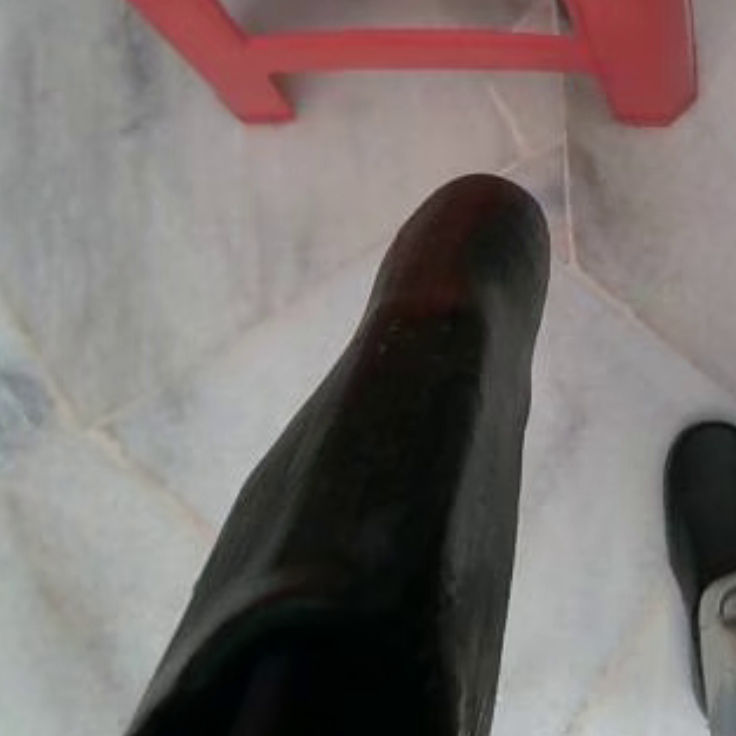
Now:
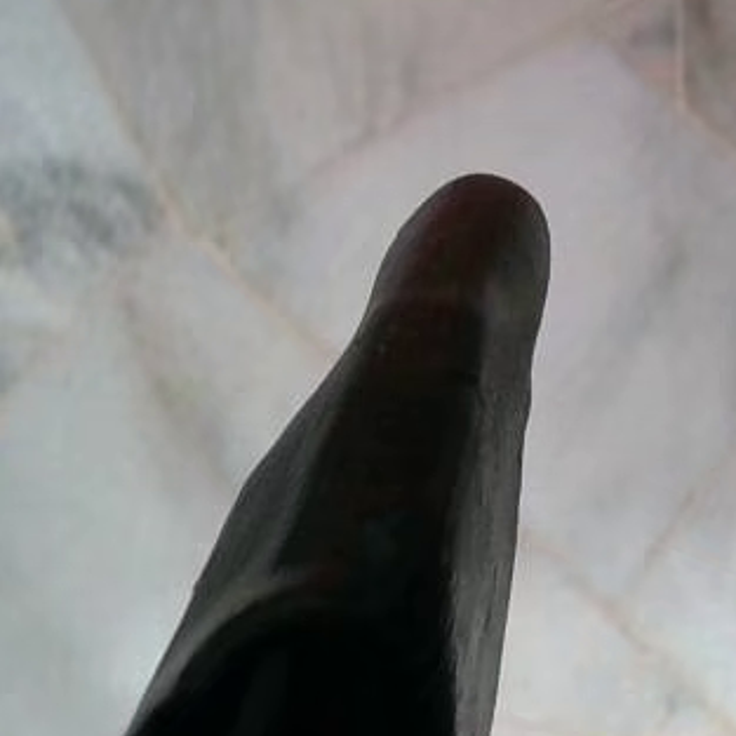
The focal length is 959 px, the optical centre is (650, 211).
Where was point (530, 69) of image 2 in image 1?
hidden
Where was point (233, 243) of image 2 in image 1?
[125, 432]
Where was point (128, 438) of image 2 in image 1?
[9, 650]
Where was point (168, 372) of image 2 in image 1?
[54, 574]
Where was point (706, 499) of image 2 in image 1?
[620, 669]
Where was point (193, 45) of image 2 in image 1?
[85, 233]
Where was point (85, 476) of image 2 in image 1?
out of view
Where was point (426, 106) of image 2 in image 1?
[321, 282]
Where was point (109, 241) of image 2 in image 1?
out of view
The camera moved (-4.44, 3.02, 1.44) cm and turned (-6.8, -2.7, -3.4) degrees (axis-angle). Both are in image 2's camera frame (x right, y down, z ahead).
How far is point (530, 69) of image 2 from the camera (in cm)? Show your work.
Same point in image 1: hidden, so can't triangulate
Depth ~ 67.6 cm
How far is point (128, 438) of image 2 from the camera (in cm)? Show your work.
Same point in image 1: (9, 650)
Lens distortion: small
Corrected for the turn = (9, 650) rotated by (6.8, 2.7, 3.4) degrees = (78, 474)
Shift in x = 78 - 128 = -50 px
Pixels from centre = 78 - 650 = -572 px
Depth = (focal length * move right - pixels from centre * move ahead) / shift = (959 * (-4.44) - (-572) * 1.44) / (-50) = (-4257.96 - (-823.68)) / (-50) = -3434.28 / (-50) = 68.7 cm
